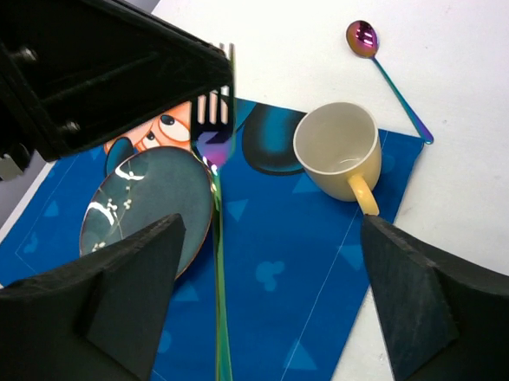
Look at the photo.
Prompt: Between the spoon at column 362, row 40 and the fork at column 212, row 116, which would min() with key set to pixel x return, the spoon at column 362, row 40 or the fork at column 212, row 116?
Response: The fork.

Prompt: From the point of view of a person staring straight into this camera, is the spoon at column 362, row 40 toward their left or right?
Response: Left.

Prompt: Which appears later when sweeping across the photo from left to right, the cream mug at column 336, row 142 or the fork at column 212, row 116?
Response: The cream mug.

Prompt: From the camera's view, if a tape measure were pulled out from the gripper to reach the cream mug at column 336, row 142, which way would it extend, right or left?
Response: Right.

